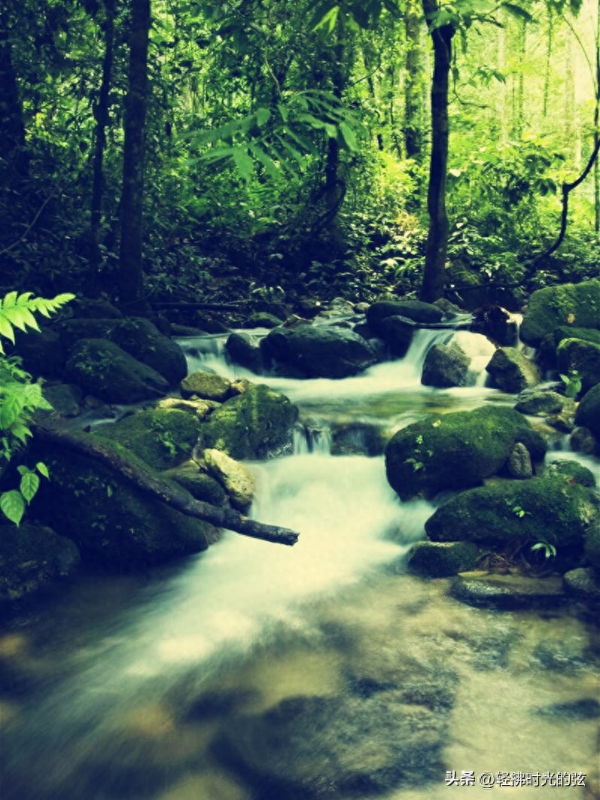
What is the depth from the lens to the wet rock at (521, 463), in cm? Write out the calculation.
Opposite edges: (520, 442), (520, 479)
Real span across the line of sight ≈ 34.9 cm
Apparent span = 479 − 442 = 37 px
Focal length ≈ 740 px
Distance from the camera = focal length × real span ÷ apparent span = 740 × 34.9 ÷ 37 = 698.0 cm
